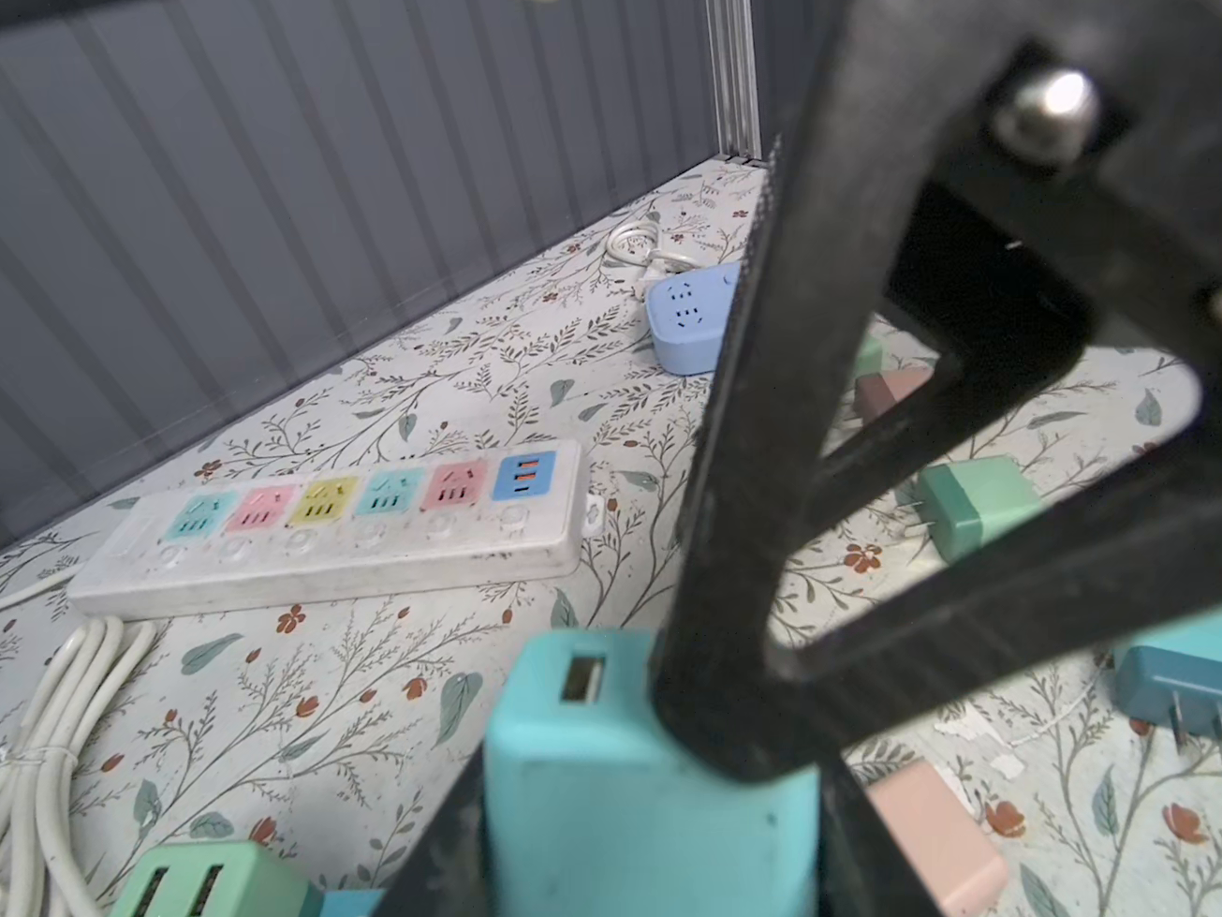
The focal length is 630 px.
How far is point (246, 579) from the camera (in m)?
0.349
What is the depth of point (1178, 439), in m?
0.058
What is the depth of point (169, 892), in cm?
18.8
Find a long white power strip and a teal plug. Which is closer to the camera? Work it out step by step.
Long white power strip: at (465, 520), depth ≈ 34.7 cm
Teal plug: at (653, 864), depth ≈ 7.2 cm
Depths: 7.2 < 34.7
Answer: teal plug
